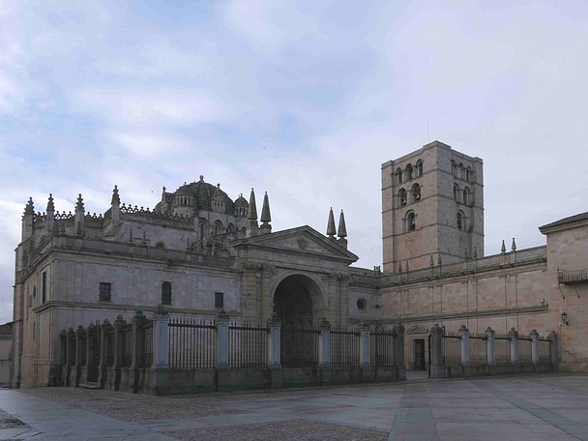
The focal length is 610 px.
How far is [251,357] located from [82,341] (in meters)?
9.95

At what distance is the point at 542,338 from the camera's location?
36.2 m

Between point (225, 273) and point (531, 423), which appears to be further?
point (225, 273)

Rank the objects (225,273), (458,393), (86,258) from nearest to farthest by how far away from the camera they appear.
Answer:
(458,393) → (86,258) → (225,273)

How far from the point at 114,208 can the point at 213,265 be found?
11459mm

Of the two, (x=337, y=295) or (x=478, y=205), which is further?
(x=478, y=205)

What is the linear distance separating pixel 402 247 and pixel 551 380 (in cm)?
3986

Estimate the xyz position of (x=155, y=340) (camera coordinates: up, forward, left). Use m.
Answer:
(-4.15, 20.81, 4.78)

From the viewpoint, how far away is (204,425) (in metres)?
12.4

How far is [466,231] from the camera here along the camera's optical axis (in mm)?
66873

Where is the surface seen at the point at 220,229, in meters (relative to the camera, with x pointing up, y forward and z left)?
(-0.97, 63.87, 7.71)

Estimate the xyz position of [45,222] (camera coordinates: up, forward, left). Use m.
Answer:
(-0.19, 47.25, 19.43)

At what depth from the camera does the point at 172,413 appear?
47.9ft

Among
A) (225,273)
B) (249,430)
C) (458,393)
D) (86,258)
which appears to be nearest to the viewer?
(249,430)

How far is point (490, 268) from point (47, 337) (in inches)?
1116

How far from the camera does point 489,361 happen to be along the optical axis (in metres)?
33.1

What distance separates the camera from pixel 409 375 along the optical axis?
35410 millimetres

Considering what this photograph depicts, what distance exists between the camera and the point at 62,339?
32.5 m

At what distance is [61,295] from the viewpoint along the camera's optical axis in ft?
109

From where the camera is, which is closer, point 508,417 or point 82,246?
point 508,417

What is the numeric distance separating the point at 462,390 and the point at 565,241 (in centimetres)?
1730

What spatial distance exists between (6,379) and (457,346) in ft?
159

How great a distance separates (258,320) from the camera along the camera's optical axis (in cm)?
4204
